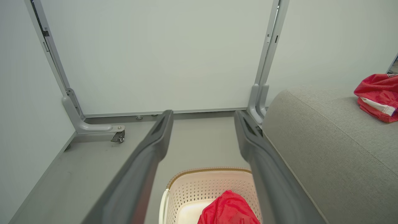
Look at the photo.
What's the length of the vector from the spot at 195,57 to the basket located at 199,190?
0.572 meters.
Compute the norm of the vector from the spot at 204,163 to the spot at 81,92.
0.685 meters.
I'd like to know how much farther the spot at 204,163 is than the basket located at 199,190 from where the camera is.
0.177 meters.
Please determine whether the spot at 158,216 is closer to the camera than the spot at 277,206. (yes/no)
No.
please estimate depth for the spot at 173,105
0.862 meters.
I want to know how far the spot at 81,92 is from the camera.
0.736 meters.
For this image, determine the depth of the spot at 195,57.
0.748 meters.
